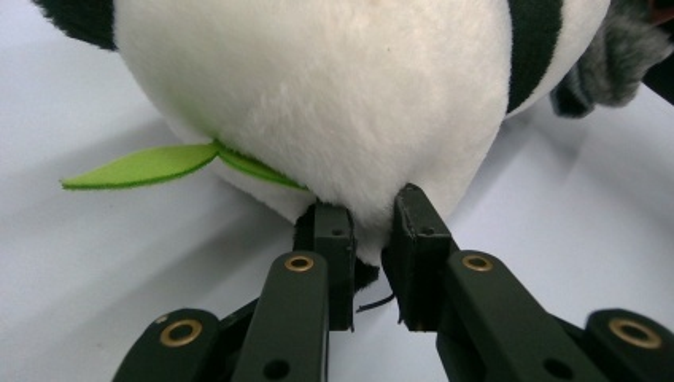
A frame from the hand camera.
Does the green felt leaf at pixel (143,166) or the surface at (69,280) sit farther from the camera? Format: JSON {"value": "surface at (69,280)"}
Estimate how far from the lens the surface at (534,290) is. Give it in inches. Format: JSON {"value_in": 7.1}
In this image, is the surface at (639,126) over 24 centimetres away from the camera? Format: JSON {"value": true}
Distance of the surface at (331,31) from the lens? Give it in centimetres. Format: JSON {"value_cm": 8.8}
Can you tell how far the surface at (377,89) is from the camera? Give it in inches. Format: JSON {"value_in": 3.7}
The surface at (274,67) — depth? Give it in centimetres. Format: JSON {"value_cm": 9.0}
